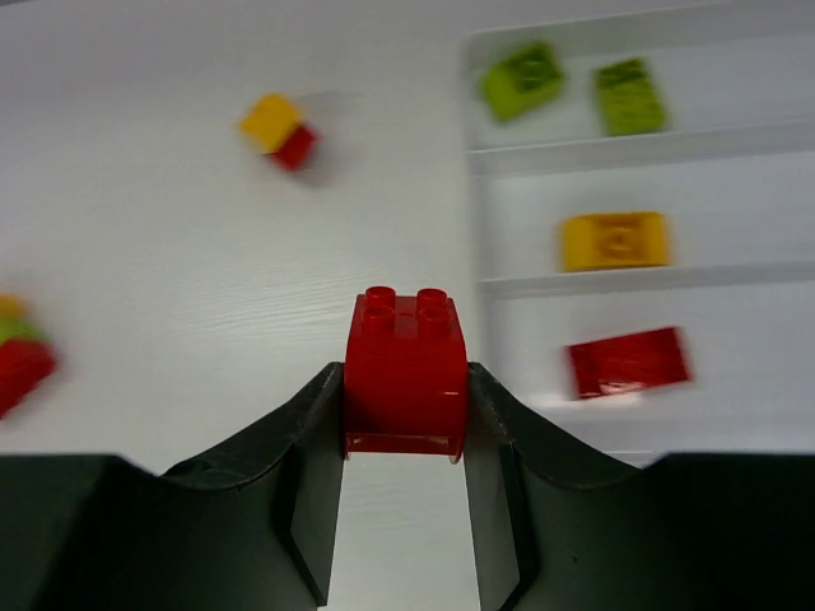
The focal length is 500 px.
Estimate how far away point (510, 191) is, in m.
0.324
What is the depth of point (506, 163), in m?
0.314
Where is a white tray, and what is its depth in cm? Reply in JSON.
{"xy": [736, 289], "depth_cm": 29.4}
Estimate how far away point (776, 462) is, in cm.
3.3
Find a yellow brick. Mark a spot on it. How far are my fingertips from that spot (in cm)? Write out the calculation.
Where the fingertips would meet: pixel (403, 373), depth ≈ 14.9 cm
Yellow brick: pixel (627, 238), depth ≈ 28.9 cm
Ahead = object depth - fingertip depth = 28.9 - 14.9 = 14.0 cm
Right of the fingertips ≈ 13.0 cm
Down from the fingertips ≈ -5.8 cm
Straight-line distance = √(ahead² + right² + down²) = √(14.0² + 13.0² + (-5.8)²) = 20.0 cm
